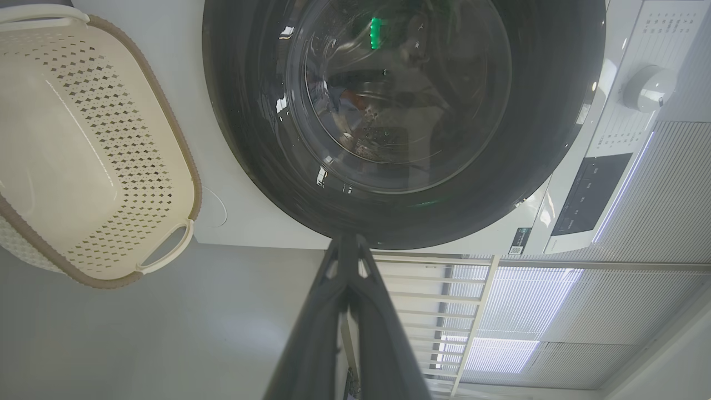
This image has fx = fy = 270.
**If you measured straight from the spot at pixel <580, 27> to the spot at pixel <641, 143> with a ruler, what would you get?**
23cm.

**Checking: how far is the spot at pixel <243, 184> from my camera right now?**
48cm.

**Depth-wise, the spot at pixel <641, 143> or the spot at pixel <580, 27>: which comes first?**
The spot at pixel <580, 27>.

